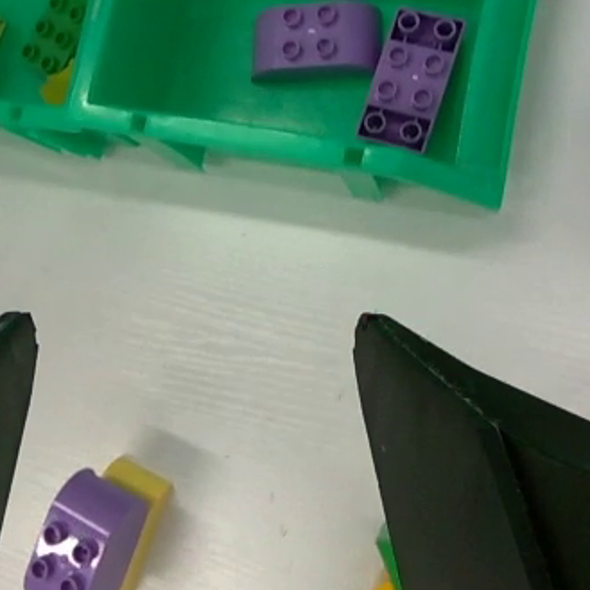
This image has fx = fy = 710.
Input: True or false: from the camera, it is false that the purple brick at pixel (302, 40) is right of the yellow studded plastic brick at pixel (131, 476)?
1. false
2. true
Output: 1
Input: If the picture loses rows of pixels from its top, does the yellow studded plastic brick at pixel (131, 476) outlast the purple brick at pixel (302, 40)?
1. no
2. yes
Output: 2
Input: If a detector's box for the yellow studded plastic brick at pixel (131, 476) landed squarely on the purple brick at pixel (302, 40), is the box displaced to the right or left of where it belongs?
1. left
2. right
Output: 2
